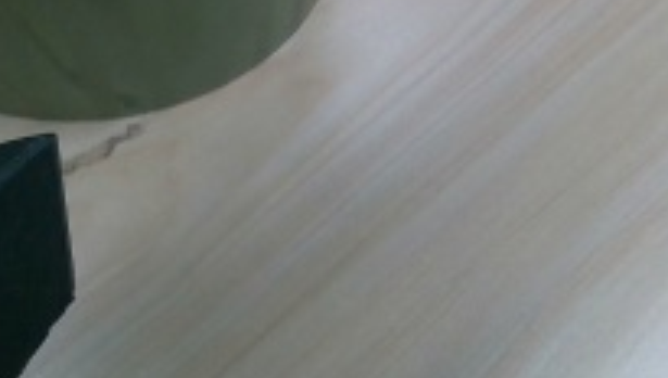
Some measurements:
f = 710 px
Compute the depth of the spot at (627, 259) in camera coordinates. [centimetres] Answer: Around 21.0 cm.
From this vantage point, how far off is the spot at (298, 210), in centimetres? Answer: The spot at (298, 210) sits about 20.9 cm away.
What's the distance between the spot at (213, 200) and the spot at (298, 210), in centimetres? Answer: Roughly 2.5 cm.
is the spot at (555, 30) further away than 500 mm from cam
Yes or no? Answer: No.
